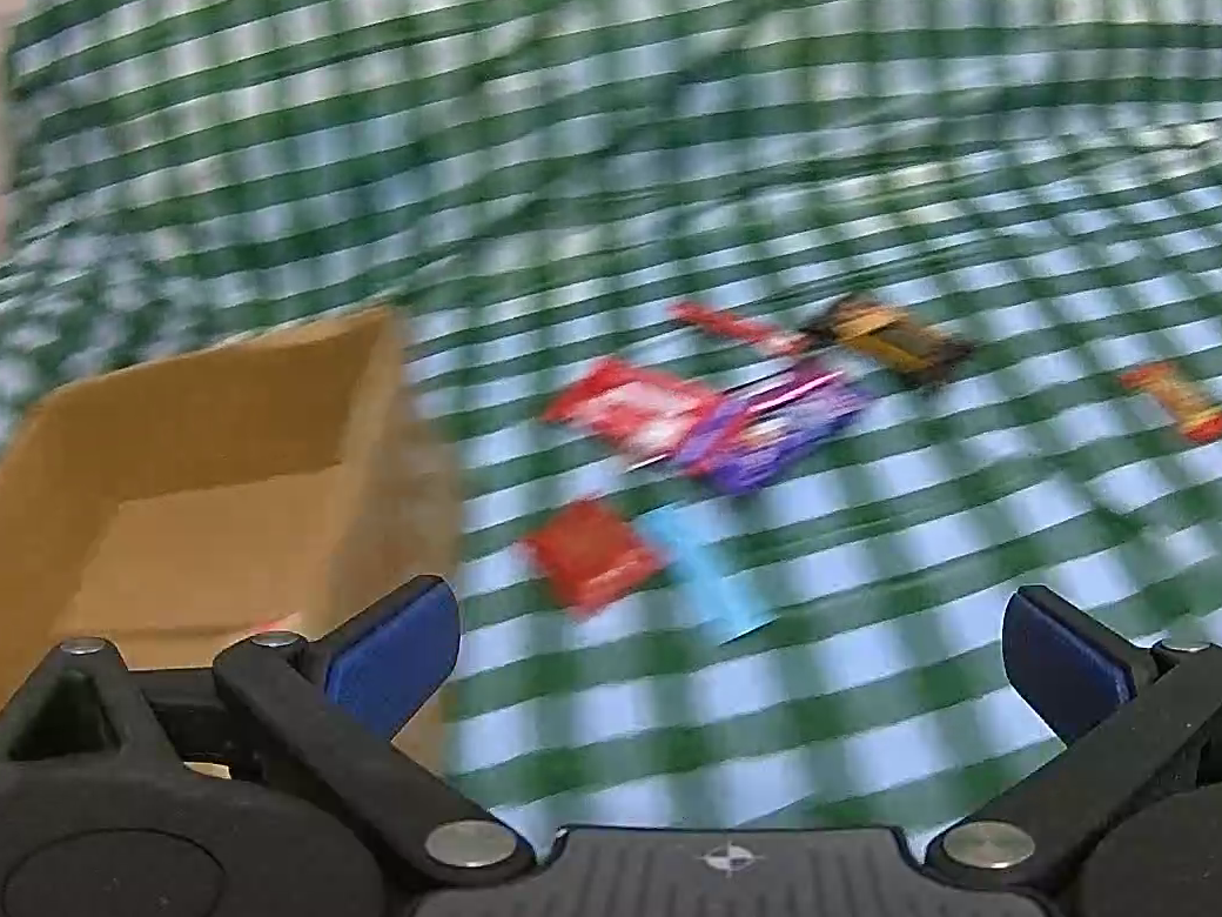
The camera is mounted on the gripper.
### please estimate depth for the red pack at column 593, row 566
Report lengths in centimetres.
45.5 cm.

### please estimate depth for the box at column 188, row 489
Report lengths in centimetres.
51.4 cm.

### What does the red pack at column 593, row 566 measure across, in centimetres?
5.7 cm.

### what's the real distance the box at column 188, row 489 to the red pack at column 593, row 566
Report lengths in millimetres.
304 mm.

